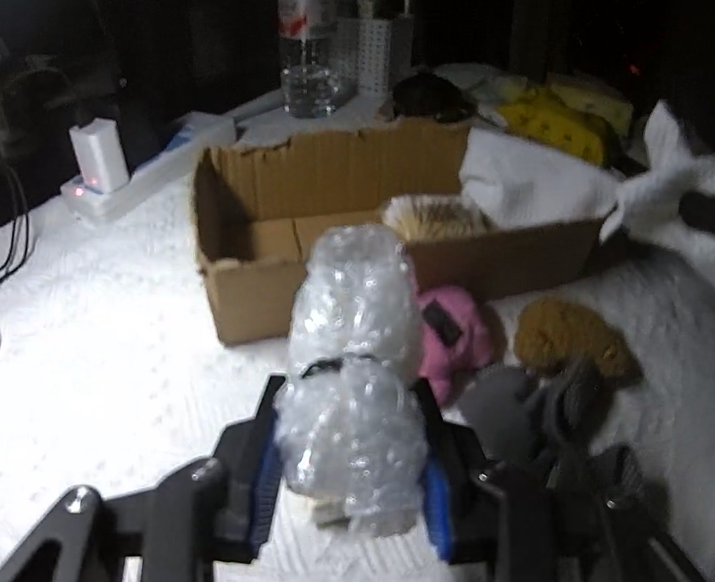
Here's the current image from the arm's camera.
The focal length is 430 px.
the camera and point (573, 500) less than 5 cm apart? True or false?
false
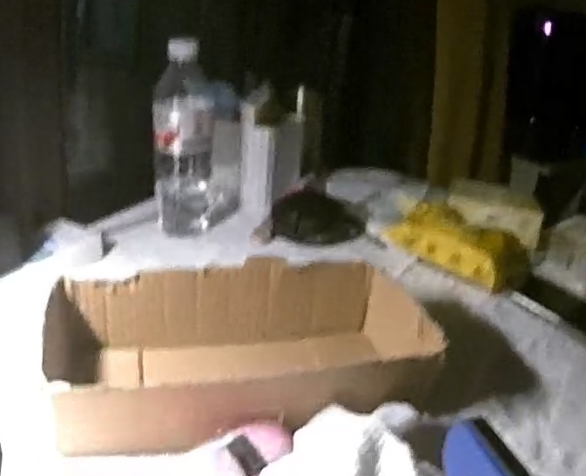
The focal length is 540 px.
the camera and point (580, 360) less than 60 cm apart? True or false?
true
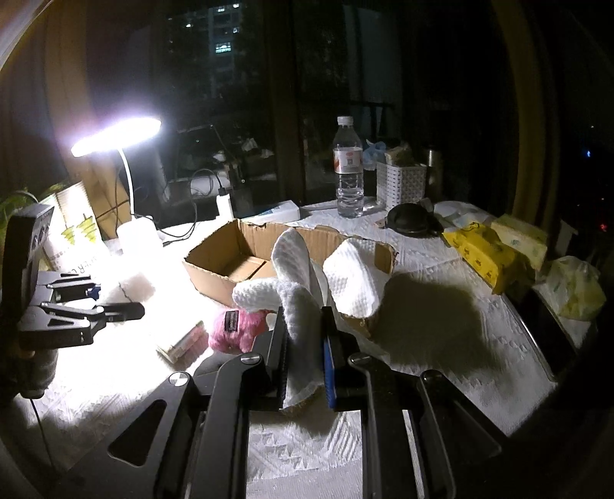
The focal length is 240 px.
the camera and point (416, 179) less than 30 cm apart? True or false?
false
